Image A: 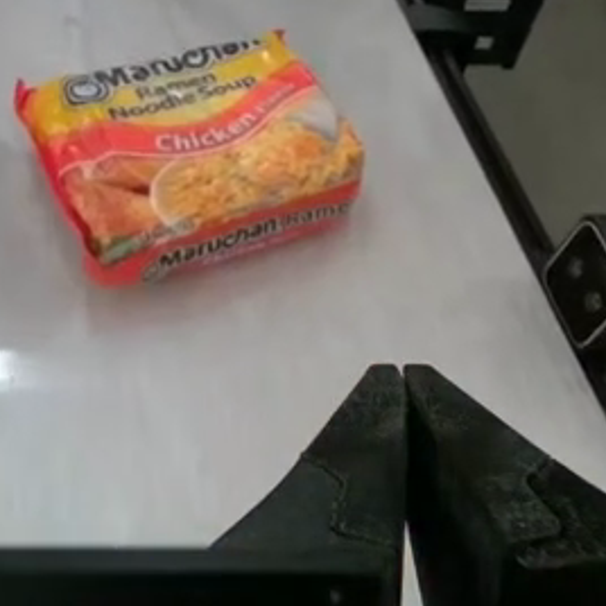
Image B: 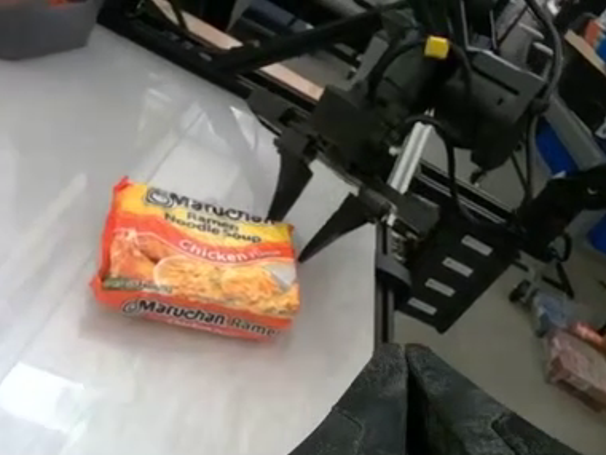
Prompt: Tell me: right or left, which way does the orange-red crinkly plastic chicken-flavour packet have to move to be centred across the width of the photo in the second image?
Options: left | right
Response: right

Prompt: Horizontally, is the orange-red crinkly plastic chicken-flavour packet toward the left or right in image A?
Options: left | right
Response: left

